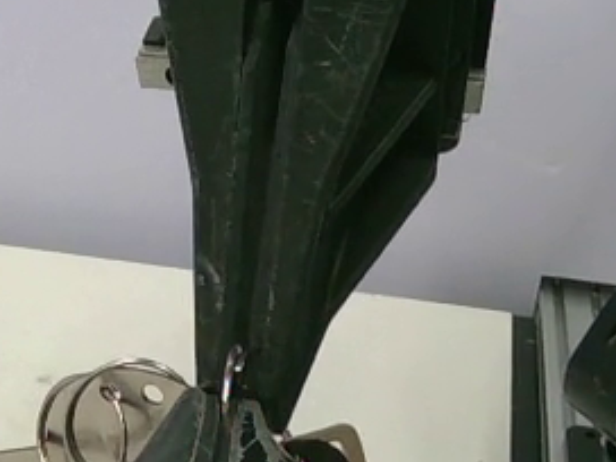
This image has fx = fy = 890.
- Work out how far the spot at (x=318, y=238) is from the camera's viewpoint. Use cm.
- 15.2 cm
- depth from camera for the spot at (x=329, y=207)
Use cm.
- 15.3 cm
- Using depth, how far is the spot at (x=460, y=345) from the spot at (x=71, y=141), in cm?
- 38.1 cm
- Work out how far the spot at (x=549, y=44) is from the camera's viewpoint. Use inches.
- 26.8 in
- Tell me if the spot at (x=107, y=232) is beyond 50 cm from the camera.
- yes
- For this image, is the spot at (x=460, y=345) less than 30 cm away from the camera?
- no
